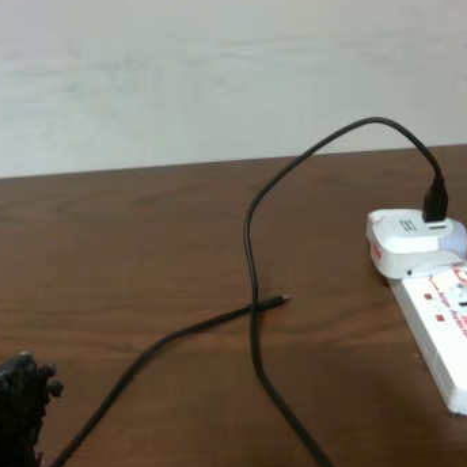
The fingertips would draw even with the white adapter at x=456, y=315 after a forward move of 6.8 in.
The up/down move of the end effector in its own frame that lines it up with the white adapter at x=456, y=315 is 4.1 in down.
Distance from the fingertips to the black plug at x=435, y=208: 11.2 in.
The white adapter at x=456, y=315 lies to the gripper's right.
